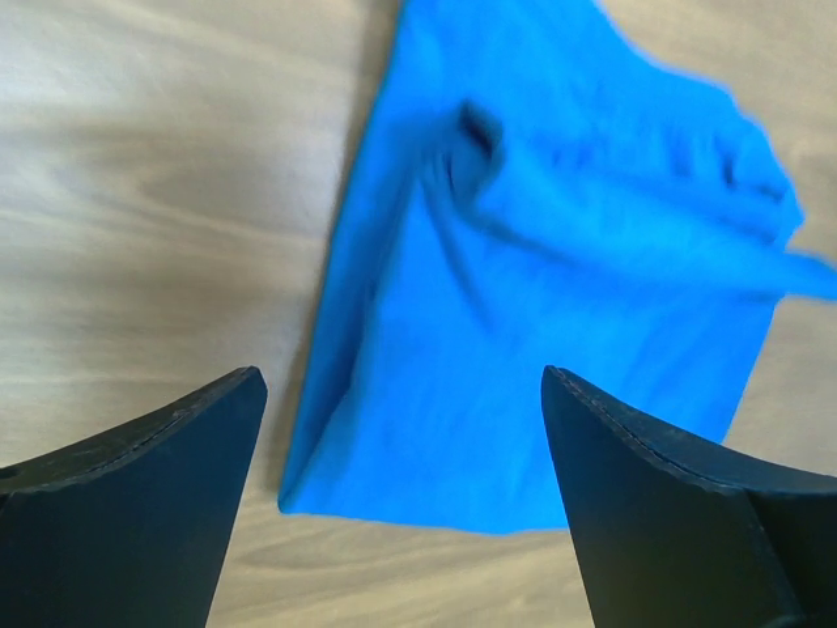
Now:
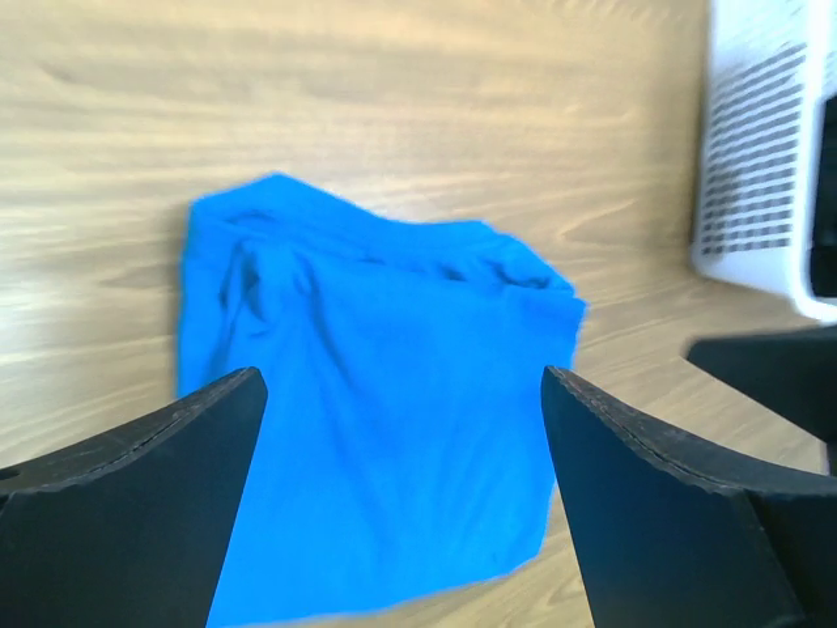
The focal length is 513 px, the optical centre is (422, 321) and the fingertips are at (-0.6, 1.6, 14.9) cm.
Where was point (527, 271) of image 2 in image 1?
[761, 177]
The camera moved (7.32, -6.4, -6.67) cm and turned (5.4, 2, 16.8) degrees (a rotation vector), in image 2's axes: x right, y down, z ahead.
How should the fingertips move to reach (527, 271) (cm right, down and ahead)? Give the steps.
Same point in image 1: (761, 177)
Lens distortion: small
Without the rotation = (761, 177) rotated by (-5.4, -2, -16.8) degrees = (681, 146)
Shift in x = 681 - 527 = 154 px
Pixels from centre = 681 - 422 = 259 px
Depth = (focal length * move right - pixels from centre * move ahead) / shift = (513 * 7.32 - 259 * (-6.67)) / 154 = (3755.16 - (-1727.53)) / 154 = 5482.69 / 154 = 35.6 cm
Right of the camera = (x - centre x) * depth / focal length = (527 - 422) * 35.6 / 513 = 7.3 cm
Down from the camera = (y - centre y) * depth / focal length = (271 - 321) * 35.6 / 513 = -3.5 cm
Offset = (right, down, depth) - fingertips = (7.3, -3.5, 35.6) - (-0.6, 1.6, 14.9) = (7.9, -5.1, 20.7) cm
Between the fingers? no
